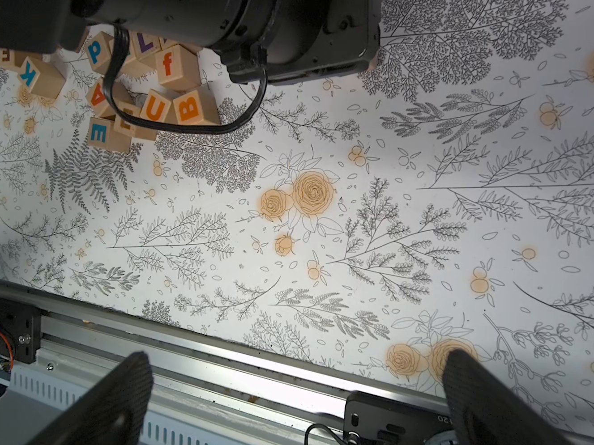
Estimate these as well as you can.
Is the hand placed to the right of the pale wooden block at pixel <195, 107>?
A. Yes
B. No
Answer: A
The pale wooden block at pixel <195, 107> stays put; if you carried the flowery cloth at pixel <473, 198> there, would you move it right or left across the image?
A. right
B. left
Answer: B
Should the gripper be moved down or up in the picture so that it moves toward the pale wooden block at pixel <195, 107>?
A. down
B. up
Answer: B
Assess: does a 4.7 inches forward motion of the gripper leave the fingertips short of the flowery cloth at pixel <473, 198>?
A. Yes
B. No
Answer: A
